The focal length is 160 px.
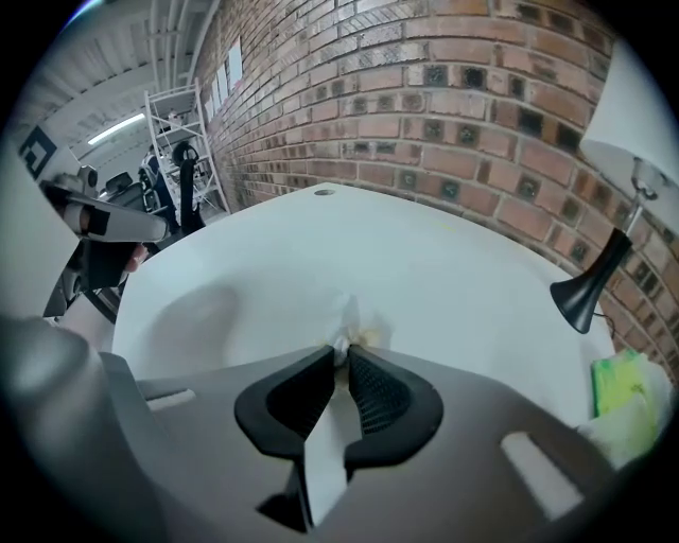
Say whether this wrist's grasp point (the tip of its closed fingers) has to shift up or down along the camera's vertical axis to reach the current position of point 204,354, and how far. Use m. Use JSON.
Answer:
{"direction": "down", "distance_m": 0.024}

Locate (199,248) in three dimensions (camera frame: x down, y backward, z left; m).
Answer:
(-0.035, -0.234, 0.256)

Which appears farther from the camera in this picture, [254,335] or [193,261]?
[193,261]

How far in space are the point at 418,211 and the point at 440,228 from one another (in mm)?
72

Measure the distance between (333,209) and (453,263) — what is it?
0.782 feet

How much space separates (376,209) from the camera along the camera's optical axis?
31.2cm

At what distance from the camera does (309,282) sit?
16.9 cm

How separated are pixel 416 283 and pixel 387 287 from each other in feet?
0.110

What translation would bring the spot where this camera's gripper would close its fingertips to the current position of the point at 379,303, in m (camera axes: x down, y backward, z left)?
(-0.019, -0.039, -0.043)

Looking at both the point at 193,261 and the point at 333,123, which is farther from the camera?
the point at 333,123

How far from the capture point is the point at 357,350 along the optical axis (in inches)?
3.79

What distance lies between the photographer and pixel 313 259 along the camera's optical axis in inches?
7.80

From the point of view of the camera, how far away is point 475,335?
4.42 inches

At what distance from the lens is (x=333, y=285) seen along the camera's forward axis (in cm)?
16.4

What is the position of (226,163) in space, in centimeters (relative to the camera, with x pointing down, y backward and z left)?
(-98.1, -115.2, 107.9)

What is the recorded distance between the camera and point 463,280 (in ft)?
0.531

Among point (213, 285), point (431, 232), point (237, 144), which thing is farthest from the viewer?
point (237, 144)

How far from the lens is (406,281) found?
0.165 m

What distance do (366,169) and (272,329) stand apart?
439 millimetres

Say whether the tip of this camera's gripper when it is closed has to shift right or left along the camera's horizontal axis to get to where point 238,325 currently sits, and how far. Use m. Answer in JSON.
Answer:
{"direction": "left", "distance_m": 0.090}

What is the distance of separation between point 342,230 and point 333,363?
0.193m

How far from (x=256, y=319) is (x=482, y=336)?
20.9 cm

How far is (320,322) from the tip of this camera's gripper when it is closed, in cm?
2.8

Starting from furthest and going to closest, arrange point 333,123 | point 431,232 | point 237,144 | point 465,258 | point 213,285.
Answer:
point 237,144, point 333,123, point 431,232, point 465,258, point 213,285

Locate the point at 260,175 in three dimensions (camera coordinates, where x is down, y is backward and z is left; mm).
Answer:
(-549, -811, 479)

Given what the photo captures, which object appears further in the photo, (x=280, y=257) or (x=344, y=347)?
(x=280, y=257)

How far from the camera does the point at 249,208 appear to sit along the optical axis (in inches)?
14.01
